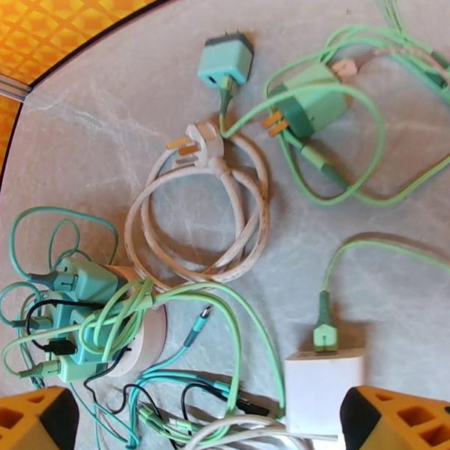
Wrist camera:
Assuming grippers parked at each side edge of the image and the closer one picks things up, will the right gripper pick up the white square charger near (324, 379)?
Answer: Yes.
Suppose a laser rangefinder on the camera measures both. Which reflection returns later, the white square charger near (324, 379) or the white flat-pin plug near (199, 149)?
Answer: The white flat-pin plug.
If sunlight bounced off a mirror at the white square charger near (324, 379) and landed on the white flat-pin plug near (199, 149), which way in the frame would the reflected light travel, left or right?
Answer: Left.
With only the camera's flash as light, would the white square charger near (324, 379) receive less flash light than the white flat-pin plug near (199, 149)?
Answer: No.
